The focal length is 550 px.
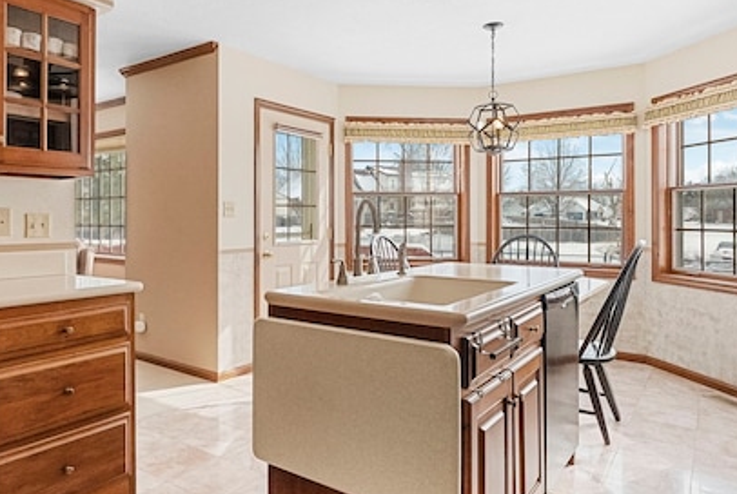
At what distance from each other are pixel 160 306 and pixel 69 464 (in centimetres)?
237

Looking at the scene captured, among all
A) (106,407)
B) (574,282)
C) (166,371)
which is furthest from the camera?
(166,371)

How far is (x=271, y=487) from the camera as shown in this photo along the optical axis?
72.2 inches

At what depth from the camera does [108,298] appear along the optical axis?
210 cm

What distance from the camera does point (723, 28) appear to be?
396cm

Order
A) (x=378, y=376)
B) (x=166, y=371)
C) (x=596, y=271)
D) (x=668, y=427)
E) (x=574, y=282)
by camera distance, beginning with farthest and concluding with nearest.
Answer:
(x=596, y=271)
(x=166, y=371)
(x=668, y=427)
(x=574, y=282)
(x=378, y=376)

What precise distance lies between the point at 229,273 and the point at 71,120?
6.27ft

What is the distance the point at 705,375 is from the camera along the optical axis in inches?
167

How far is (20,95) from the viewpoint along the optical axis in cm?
211

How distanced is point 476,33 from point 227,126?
1.91 m

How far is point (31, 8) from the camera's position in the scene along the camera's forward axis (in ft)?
6.98

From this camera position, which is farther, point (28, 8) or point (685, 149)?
point (685, 149)

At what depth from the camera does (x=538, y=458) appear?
87.2 inches

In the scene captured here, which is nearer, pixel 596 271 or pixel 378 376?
pixel 378 376

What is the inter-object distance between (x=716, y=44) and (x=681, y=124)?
0.63m

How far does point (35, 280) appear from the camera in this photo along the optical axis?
2.16 metres

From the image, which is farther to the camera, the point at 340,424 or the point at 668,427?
the point at 668,427

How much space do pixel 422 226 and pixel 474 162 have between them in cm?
80

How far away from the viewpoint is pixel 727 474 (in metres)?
2.82

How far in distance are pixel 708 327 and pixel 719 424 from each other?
0.95 meters

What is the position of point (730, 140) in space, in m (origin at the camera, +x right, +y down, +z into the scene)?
(2.53, -0.76, 4.13)

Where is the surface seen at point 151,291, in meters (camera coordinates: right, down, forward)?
(-1.78, 0.36, 4.31)

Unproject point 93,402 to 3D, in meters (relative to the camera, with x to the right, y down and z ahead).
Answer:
(-1.08, 0.60, 2.07)
